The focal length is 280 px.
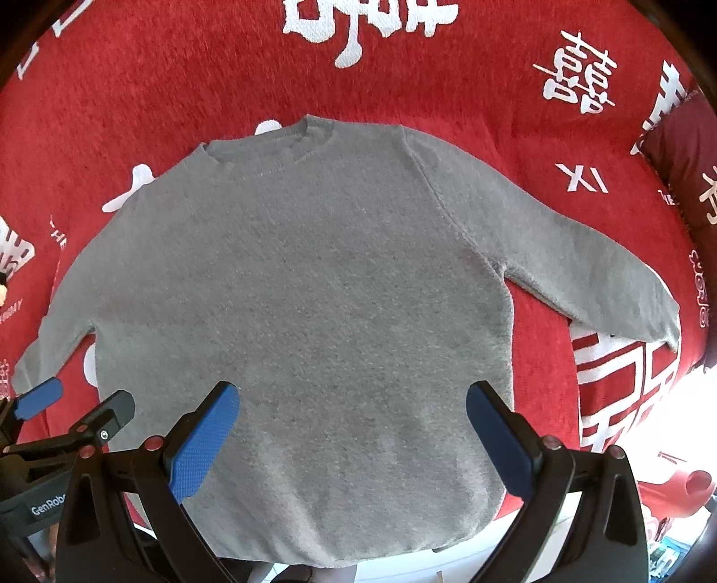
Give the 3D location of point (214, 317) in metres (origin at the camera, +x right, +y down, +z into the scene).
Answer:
(-0.125, 0.011, 0.229)

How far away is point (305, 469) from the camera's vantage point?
0.201 metres

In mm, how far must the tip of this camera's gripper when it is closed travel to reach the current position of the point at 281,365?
103

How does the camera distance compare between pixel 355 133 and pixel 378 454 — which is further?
pixel 355 133

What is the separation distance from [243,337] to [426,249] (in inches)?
7.00

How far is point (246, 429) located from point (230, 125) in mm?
339

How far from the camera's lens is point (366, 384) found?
21.0cm

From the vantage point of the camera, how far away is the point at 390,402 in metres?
0.206

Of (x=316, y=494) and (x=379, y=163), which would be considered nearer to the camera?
(x=316, y=494)

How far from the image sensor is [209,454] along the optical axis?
77mm

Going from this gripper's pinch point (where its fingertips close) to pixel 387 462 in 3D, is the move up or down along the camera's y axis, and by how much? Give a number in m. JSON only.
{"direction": "down", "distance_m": 0.093}

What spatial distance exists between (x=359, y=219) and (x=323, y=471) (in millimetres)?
225

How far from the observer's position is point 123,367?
0.211m

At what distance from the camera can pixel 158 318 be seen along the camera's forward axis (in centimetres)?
23.2

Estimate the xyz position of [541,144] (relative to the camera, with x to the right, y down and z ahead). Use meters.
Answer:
(0.323, -0.274, 0.327)

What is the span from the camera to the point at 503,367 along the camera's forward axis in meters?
0.216

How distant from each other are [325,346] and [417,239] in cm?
12.5

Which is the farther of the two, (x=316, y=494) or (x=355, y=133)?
(x=355, y=133)

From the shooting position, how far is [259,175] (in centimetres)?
26.7

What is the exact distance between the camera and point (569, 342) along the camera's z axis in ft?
0.803

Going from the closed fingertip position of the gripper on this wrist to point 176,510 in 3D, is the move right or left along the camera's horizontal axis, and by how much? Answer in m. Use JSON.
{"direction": "left", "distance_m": 0.042}

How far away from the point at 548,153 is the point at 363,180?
351 mm

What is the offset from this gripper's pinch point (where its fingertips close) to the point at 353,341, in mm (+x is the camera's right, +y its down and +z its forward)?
(0, -7, 88)

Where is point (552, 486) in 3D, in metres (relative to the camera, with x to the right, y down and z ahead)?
(0.050, 0.045, 0.044)

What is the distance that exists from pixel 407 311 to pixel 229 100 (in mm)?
304
